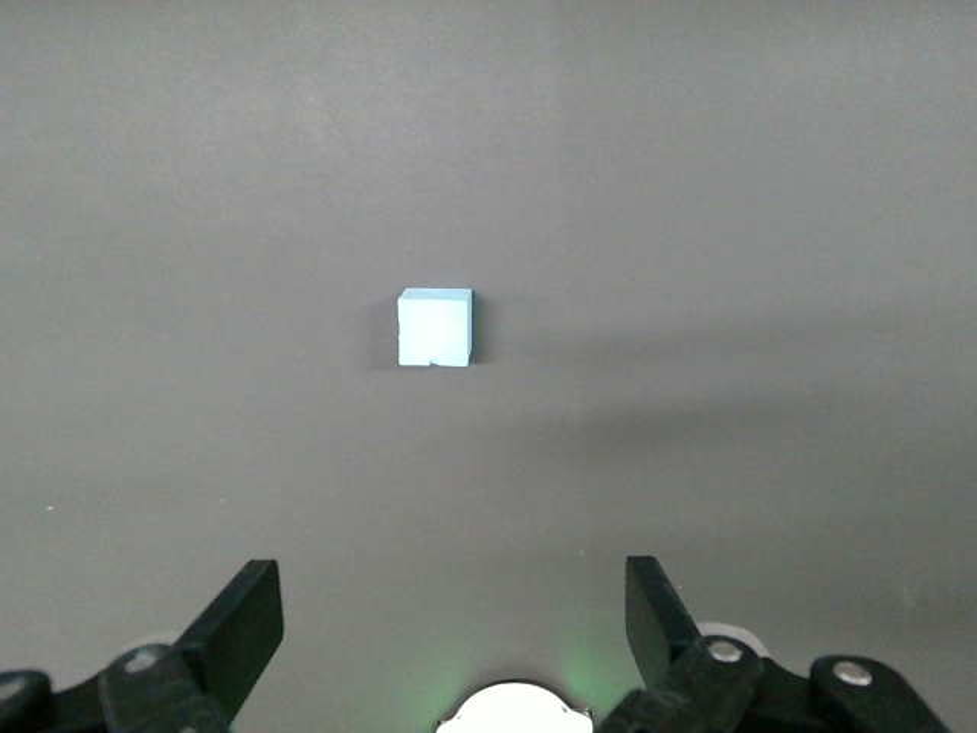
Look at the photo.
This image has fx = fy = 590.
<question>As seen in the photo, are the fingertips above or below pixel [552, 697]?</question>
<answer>above</answer>
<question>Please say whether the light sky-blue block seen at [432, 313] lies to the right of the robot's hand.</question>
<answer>nope</answer>
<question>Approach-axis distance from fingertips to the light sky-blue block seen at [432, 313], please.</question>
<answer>364 mm</answer>
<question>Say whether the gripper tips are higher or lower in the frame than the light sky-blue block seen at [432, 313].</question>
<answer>lower</answer>
